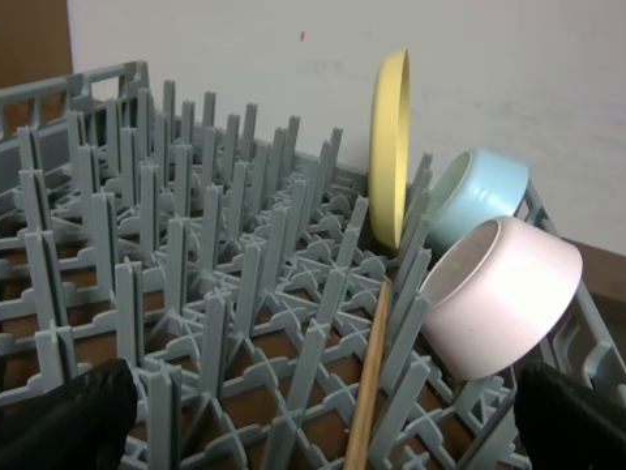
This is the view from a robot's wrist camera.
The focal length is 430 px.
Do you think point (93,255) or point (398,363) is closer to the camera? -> Checking point (93,255) against point (398,363), the one with less depth is point (398,363).
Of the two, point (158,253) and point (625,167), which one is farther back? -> When point (158,253) and point (625,167) are compared by camera distance, the farther is point (625,167).
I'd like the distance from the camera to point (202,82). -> The camera depth at point (202,82) is 0.612 m.
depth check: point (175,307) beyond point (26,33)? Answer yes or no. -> No.
